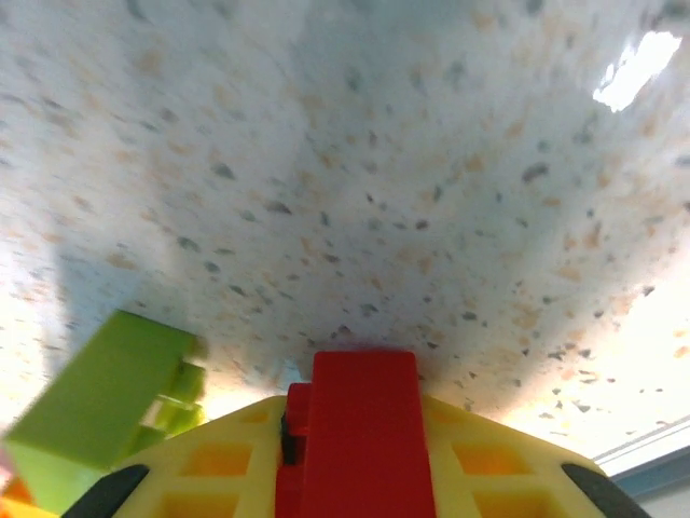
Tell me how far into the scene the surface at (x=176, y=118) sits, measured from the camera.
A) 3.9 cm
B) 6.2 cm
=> B) 6.2 cm
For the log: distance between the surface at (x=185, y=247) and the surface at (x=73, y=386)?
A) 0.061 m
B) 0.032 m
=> B) 0.032 m
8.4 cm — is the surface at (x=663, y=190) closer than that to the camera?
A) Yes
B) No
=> A) Yes
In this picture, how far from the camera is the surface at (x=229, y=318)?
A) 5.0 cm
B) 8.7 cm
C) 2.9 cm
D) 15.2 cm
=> B) 8.7 cm
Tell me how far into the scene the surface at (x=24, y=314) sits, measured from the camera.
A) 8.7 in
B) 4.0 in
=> B) 4.0 in
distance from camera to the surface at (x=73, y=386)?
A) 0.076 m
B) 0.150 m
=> A) 0.076 m
